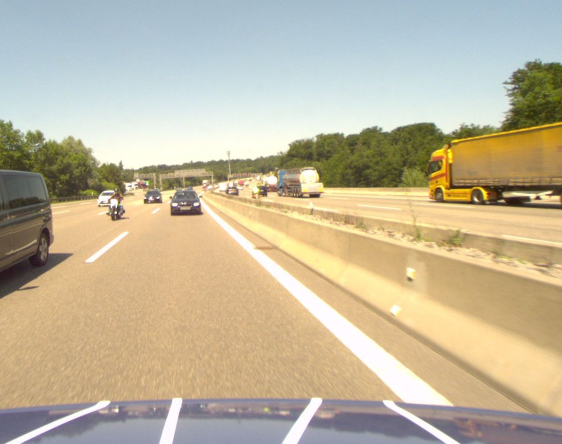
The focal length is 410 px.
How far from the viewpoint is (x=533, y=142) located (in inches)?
941

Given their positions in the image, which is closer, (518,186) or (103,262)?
(103,262)

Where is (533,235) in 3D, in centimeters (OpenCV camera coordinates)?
(672, 31, 1395)

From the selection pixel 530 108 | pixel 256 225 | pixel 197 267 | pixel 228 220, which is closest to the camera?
pixel 197 267

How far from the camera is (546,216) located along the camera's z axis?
20.4 metres

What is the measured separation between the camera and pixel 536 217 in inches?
779

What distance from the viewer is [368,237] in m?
8.52

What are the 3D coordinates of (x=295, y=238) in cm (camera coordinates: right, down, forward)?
(15, 34, 909)

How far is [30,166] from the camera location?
2115 inches

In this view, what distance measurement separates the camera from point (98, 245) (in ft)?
37.1

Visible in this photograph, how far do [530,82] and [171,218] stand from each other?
6321cm

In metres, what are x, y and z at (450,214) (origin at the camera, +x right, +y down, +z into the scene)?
(7.44, -0.45, 22.16)

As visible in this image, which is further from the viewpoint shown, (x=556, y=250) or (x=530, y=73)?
(x=530, y=73)

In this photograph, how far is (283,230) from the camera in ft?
33.5

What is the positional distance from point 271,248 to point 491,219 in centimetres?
1220

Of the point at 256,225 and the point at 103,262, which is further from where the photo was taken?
the point at 256,225

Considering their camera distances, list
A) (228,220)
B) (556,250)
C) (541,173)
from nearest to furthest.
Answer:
(556,250)
(228,220)
(541,173)

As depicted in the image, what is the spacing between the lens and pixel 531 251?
36.4 feet

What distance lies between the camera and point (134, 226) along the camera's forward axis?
16.9 meters

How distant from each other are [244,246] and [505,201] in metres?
19.3

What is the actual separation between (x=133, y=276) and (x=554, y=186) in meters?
21.6

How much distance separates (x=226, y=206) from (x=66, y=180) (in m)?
59.7

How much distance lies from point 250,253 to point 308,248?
2.32 m
